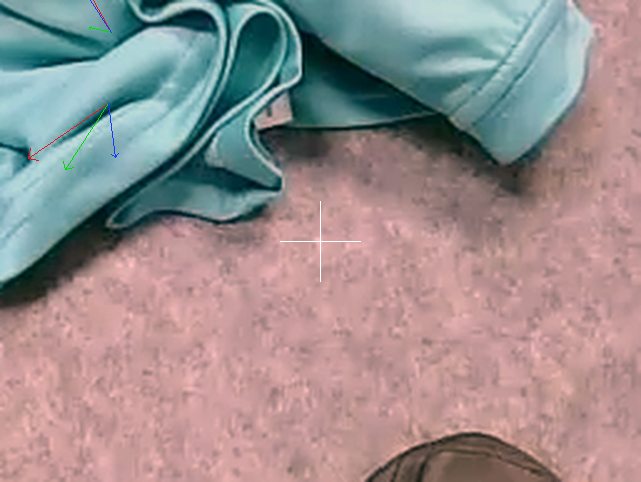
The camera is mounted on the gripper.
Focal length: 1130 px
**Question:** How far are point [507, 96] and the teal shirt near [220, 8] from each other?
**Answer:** About 8.4 cm

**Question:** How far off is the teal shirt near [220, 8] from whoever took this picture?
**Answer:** About 31.7 cm

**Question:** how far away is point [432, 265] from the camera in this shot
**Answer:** About 33.8 cm

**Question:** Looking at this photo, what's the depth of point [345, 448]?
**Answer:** About 30.1 cm

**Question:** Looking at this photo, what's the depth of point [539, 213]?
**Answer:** About 35.7 cm

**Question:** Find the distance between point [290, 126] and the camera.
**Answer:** About 35.1 cm

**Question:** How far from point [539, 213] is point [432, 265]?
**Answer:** About 4.2 cm

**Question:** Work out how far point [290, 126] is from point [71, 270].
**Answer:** About 8.4 cm

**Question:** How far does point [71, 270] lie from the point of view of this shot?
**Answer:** About 30.9 cm

